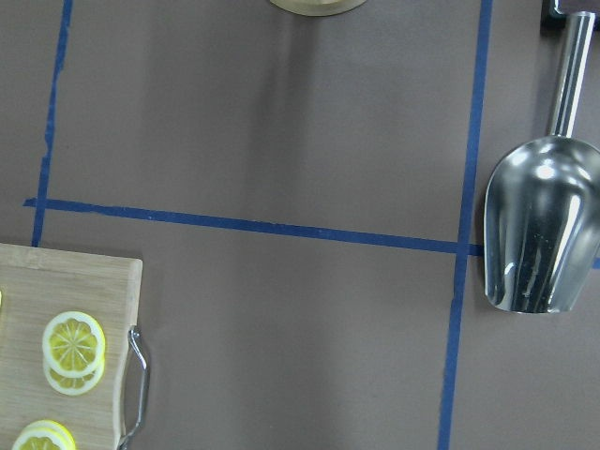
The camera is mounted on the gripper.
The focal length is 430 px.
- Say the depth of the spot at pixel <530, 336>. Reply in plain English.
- Along the camera's viewing axis, the spot at pixel <530, 336> is 375 millimeters out.
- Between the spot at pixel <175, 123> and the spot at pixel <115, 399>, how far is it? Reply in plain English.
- Taking depth into account, the spot at pixel <115, 399> and the spot at pixel <175, 123> are 262 millimeters apart.
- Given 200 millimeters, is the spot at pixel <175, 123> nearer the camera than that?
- no
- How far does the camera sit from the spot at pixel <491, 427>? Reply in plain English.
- The distance from the camera to the spot at pixel <491, 427> is 375 millimeters.
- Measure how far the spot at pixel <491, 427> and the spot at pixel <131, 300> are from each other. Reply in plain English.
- The estimated distance from the spot at pixel <131, 300> to the spot at pixel <491, 427> is 338 millimeters.
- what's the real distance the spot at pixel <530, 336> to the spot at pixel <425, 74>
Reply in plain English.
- Between the spot at pixel <530, 336> and the spot at pixel <425, 74>, the distance is 249 millimeters.
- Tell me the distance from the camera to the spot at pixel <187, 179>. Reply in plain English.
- From the viewpoint of this photo, the spot at pixel <187, 179> is 411 millimeters away.
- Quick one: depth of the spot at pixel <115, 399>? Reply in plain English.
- The spot at pixel <115, 399> has a depth from the camera of 394 millimeters.
